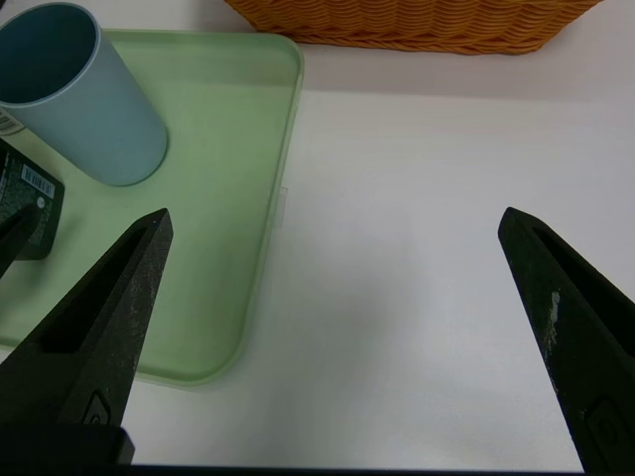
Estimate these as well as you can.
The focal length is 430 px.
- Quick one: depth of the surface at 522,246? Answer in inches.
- 4.1 inches
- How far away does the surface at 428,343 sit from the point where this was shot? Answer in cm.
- 25.7 centimetres
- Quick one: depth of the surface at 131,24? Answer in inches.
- 14.8 inches
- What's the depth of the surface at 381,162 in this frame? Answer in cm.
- 30.2 centimetres
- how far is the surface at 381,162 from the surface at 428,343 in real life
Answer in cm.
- 12.5 centimetres
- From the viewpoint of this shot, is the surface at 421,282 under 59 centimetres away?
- yes
